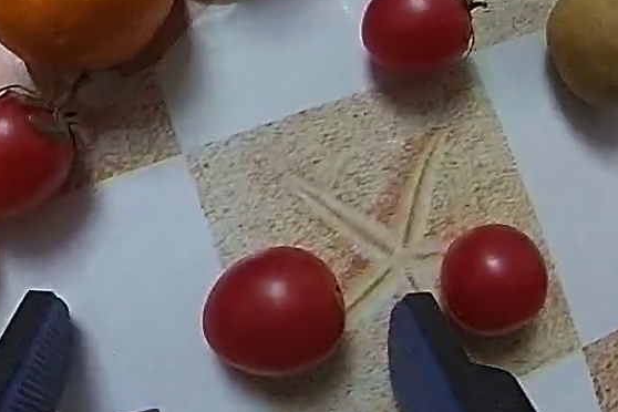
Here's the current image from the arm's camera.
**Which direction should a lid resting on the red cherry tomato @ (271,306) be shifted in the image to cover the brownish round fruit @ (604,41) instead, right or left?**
right

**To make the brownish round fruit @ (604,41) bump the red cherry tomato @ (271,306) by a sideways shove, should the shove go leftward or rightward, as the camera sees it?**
leftward

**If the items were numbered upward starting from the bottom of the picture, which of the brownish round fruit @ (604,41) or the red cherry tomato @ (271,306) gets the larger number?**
the brownish round fruit

